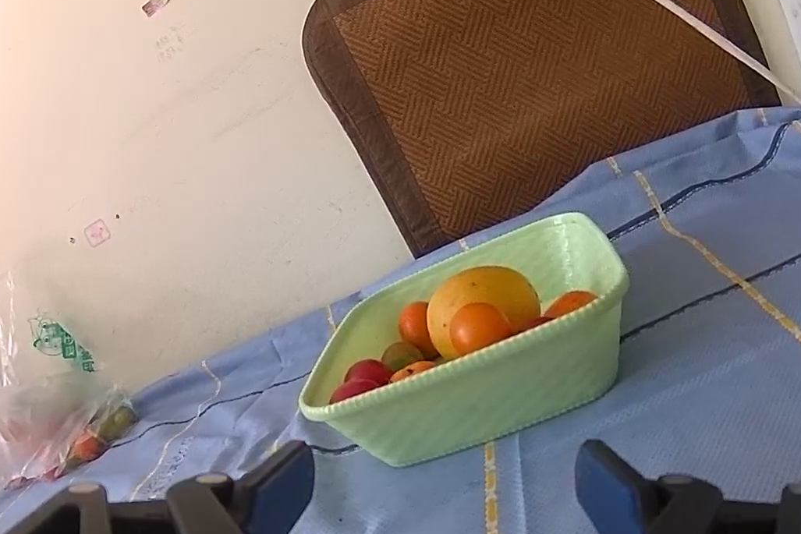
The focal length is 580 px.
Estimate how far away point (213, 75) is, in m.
0.498
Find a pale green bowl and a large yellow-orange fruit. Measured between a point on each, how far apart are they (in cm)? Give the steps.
Pale green bowl: pixel (510, 391), depth: about 25.7 cm
Large yellow-orange fruit: pixel (483, 281), depth: about 30.4 cm
Difference in the image plane: about 5.2 cm
Depth difference = 30.4 - 25.7 = 4.7 cm
Straight-line distance = sqrt(difference in the image plane^2 + depth difference^2) = sqrt(5.2^2 + 4.7^2) = 7.0 cm
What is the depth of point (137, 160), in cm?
53.5
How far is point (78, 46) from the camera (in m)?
0.484
